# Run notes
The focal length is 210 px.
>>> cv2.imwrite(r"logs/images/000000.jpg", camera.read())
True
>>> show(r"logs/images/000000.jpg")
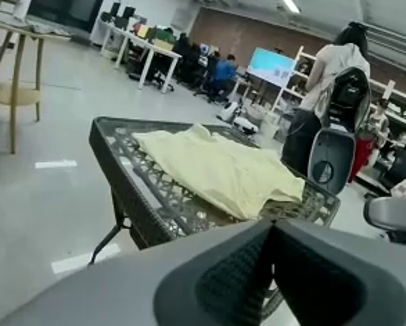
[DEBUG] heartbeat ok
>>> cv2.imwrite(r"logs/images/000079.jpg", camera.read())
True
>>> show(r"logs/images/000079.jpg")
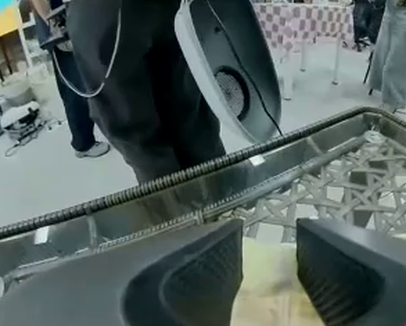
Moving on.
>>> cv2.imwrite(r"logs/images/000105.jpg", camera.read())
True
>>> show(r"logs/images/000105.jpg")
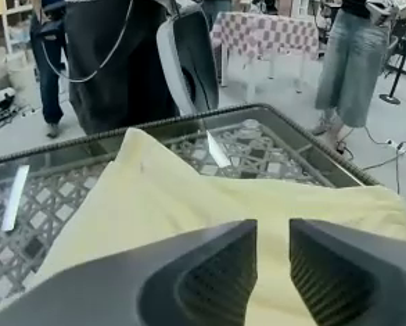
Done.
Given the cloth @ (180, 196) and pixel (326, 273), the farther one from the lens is the cloth @ (180, 196).
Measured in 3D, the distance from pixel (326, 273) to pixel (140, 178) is 0.2 m.
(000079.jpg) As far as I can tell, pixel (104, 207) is 0.2 m from the camera.
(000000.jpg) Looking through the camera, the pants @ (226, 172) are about 0.6 m away.
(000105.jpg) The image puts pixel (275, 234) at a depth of 0.2 m.
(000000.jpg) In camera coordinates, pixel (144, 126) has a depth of 0.7 m.
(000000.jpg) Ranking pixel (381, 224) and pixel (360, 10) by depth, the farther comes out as pixel (360, 10).
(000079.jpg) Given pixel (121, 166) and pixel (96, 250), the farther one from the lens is pixel (121, 166).
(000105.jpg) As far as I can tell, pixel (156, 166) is 0.3 m from the camera.
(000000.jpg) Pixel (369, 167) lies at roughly 2.7 m from the camera.
